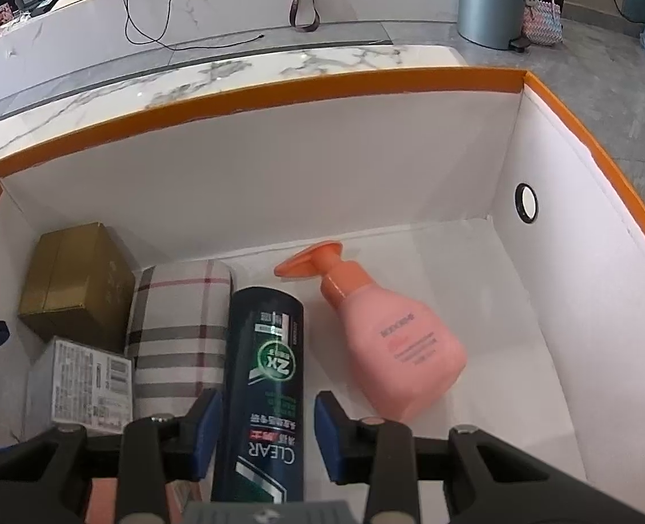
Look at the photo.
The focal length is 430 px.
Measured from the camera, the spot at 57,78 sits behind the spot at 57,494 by 1.44m.
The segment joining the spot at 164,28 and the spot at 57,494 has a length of 1.77m.
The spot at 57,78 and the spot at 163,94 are 1.57m apart.
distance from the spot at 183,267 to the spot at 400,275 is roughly 0.13m
